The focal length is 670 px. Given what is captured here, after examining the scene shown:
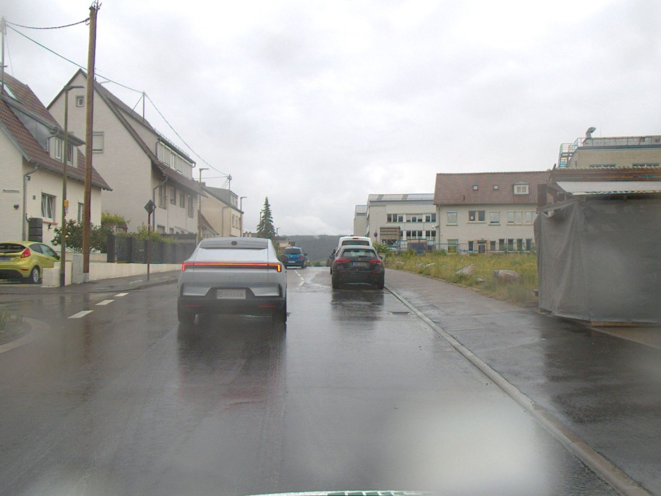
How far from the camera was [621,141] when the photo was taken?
7688 centimetres

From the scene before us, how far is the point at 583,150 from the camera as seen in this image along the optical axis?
7487 centimetres

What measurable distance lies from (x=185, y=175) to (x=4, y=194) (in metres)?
29.6

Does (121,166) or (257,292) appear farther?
(121,166)

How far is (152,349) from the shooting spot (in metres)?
9.22

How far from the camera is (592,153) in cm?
7500

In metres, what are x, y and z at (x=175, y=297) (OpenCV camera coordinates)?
(-2.61, 0.79, 11.32)

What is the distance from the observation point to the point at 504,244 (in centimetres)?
7705

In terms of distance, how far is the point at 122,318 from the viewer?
43.2 ft

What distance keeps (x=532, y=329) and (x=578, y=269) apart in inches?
52.1

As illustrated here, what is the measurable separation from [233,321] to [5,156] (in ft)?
68.8

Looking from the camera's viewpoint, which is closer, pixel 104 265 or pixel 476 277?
pixel 476 277

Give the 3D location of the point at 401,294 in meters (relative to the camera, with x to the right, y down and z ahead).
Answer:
(2.07, 1.29, 19.50)

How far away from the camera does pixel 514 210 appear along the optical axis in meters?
76.8

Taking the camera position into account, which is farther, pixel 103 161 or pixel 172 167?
pixel 172 167

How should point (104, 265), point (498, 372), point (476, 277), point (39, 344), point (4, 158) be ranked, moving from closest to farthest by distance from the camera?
1. point (498, 372)
2. point (39, 344)
3. point (476, 277)
4. point (104, 265)
5. point (4, 158)

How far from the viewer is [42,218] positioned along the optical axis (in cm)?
2974

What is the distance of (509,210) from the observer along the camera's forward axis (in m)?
76.9

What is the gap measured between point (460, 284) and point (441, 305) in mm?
6997

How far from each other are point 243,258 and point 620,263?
624cm

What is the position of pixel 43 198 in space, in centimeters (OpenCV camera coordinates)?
(-1298, -214, 3051)

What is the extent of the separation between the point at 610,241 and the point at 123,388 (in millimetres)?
7831

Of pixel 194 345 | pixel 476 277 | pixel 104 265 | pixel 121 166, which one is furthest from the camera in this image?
pixel 121 166
